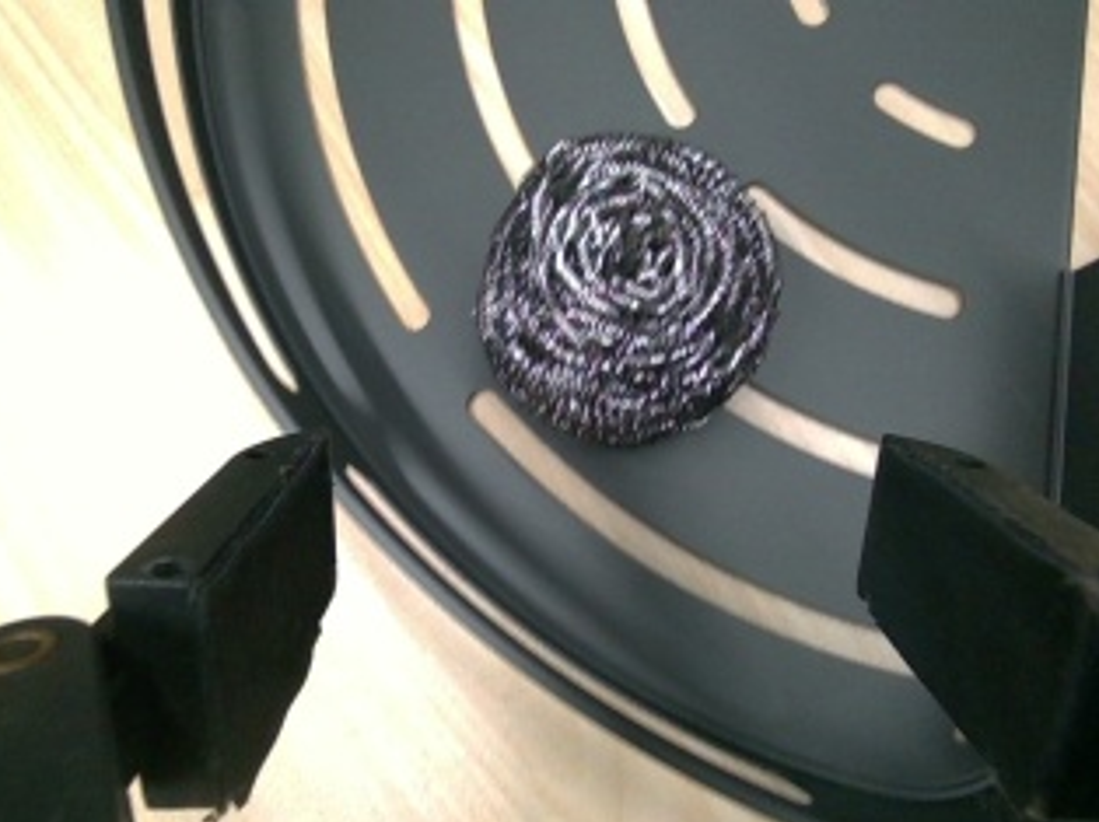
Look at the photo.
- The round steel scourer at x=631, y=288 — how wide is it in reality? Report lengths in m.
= 0.056
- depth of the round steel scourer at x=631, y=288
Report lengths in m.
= 0.141
